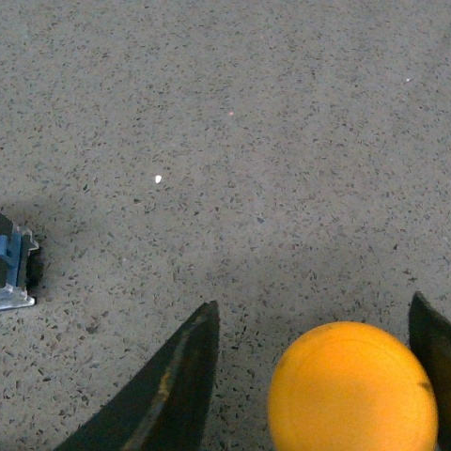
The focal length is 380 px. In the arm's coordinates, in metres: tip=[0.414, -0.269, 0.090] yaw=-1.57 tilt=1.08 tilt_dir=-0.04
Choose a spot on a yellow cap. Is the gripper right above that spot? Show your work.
Yellow cap: at (352, 385)
Going straight down, the gripper lands at: (277, 363)
Gap right in the image ≈ 0.006 m
Gap up in the image ≈ -0.022 m
Image right, in the arm's axes = (cos(yaw), sin(yaw)) = (cos(-1.57), sin(-1.57)) = (0.001, -1.000)
Image up, in the arm's axes = (-sin(yaw), cos(yaw)) = (1.000, 0.001)
Move = gap right * image right + gap up * image up = 0.006 * (0.001, -1.000) + (-0.022) * (1.000, 0.001) = (-0.022, -0.006) m
Target = tip + move = (0.414, -0.269) + (-0.022, -0.006) = (0.392, -0.275) m
Distance to move = sqrt((-0.022)^2 + (-0.006)^2) = 0.023 m
Lined up (within 0.02 m)? 0.023 >= 0.02, so no
